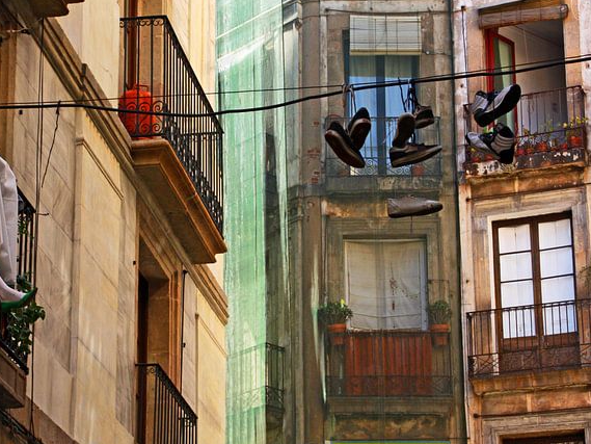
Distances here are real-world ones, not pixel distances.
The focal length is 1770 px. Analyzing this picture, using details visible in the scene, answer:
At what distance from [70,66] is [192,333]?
426 cm

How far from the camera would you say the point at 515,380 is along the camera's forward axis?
26.3 metres

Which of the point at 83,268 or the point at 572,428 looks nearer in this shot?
the point at 83,268

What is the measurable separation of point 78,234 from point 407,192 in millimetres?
15799

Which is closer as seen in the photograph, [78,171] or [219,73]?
[78,171]

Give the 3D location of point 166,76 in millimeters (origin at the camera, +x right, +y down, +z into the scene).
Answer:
(-1067, -1205, 14645)

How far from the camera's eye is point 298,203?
27.6 m

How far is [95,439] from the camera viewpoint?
12.3 m

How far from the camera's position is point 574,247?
88.1ft

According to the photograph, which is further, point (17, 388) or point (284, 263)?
point (284, 263)

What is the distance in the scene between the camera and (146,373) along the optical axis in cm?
1411

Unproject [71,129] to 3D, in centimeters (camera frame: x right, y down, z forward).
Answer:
(-158, -65, 1241)

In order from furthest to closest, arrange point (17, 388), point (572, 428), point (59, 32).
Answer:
point (572, 428), point (59, 32), point (17, 388)

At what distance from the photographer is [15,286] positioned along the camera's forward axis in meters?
10.2

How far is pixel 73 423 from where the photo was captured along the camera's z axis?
11814 mm

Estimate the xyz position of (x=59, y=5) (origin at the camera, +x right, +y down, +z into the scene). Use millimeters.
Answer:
(-1538, -1409, 11522)

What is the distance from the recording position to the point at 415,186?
27.8 meters

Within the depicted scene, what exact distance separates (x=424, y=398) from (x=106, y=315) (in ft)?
47.1

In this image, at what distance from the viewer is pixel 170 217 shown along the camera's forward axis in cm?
1502

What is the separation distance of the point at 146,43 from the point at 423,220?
1357 cm

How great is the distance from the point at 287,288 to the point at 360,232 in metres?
1.56

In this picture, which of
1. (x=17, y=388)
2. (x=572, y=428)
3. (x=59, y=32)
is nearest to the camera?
(x=17, y=388)

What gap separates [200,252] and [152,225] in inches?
42.7
